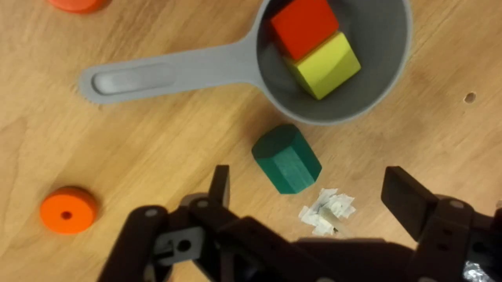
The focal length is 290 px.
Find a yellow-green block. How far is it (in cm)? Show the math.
Pixel: (330, 65)
Endpoints: (315, 49), (335, 88)
Size in the image = sqrt((335 - 315)**2 + (88 - 49)**2) = 44 px
Physical size ~ 2.9 cm
Distance = focal length * physical size / size in the image = 290 * 2.9 / 44 = 19.1 cm
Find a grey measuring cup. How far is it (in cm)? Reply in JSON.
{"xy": [244, 61], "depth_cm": 14.2}
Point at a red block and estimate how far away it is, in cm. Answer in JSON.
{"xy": [304, 22], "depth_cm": 16.1}
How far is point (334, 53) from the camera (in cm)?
17.5
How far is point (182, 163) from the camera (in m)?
0.220
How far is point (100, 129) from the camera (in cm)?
20.0
